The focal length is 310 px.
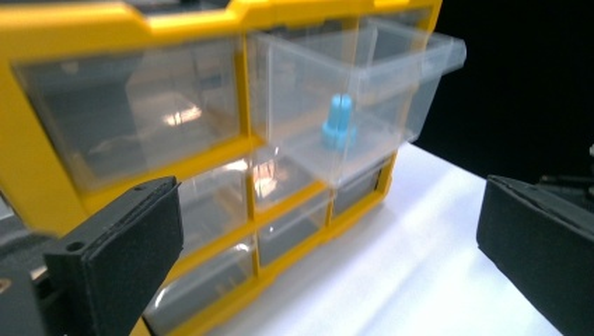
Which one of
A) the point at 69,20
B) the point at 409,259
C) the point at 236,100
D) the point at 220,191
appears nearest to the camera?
the point at 69,20

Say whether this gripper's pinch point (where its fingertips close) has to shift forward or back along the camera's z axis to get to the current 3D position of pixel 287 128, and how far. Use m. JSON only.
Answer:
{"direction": "forward", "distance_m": 0.096}

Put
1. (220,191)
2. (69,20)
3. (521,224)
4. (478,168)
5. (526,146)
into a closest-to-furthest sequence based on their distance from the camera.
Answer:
(521,224) < (69,20) < (220,191) < (526,146) < (478,168)

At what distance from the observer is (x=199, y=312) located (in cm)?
31.6

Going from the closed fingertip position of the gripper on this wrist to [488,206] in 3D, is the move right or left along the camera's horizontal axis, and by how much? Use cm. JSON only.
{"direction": "right", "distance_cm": 4.5}

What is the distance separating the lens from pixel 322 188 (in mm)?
354

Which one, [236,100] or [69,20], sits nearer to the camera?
[69,20]

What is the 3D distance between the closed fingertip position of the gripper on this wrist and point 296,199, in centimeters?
21.9

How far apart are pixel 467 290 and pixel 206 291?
31.9cm

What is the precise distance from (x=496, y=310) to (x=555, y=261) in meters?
0.382

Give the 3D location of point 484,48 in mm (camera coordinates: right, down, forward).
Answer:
(652, -419, 1053)

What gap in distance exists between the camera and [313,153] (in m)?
0.200

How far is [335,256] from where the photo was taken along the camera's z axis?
0.415m

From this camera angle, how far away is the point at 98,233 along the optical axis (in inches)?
2.37

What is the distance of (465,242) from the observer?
0.447 metres

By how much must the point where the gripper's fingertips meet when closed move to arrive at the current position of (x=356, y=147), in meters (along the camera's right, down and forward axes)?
(0.028, -0.021, 0.081)

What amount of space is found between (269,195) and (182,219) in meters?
0.090

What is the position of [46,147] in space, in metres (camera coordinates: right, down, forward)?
(-0.123, -0.010, 0.148)

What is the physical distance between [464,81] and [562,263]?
1285 millimetres

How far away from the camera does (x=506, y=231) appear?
0.080m

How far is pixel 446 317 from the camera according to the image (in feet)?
1.166

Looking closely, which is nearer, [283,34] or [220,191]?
[283,34]

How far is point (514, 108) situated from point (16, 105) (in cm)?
128.7

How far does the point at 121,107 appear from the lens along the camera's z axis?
17.2 centimetres

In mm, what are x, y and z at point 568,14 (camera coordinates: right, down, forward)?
(752, -427, 842)

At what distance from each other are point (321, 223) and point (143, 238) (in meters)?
0.355

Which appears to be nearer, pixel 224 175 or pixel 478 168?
pixel 224 175
